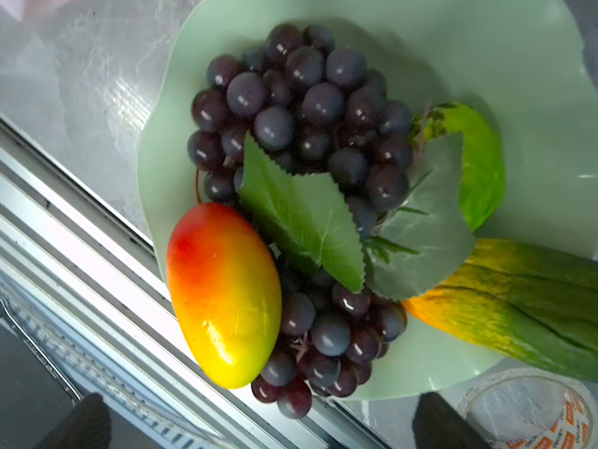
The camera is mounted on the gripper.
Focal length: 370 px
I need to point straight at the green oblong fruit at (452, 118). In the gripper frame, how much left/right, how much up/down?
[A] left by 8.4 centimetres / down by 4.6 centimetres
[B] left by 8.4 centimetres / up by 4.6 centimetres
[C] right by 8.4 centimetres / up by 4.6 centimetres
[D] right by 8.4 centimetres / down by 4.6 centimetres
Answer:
C
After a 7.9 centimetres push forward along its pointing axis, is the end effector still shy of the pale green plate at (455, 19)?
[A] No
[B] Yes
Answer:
B
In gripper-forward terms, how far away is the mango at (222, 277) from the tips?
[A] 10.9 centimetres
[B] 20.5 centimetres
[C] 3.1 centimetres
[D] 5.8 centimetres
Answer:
D
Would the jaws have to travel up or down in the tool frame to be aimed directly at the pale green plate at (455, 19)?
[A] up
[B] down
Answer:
A
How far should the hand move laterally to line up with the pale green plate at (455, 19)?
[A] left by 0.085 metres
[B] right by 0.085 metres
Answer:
B
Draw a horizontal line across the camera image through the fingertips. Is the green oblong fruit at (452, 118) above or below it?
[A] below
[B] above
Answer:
B
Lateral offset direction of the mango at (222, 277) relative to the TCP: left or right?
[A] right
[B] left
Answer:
B
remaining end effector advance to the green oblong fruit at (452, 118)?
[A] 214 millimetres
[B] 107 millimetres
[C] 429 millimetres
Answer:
B
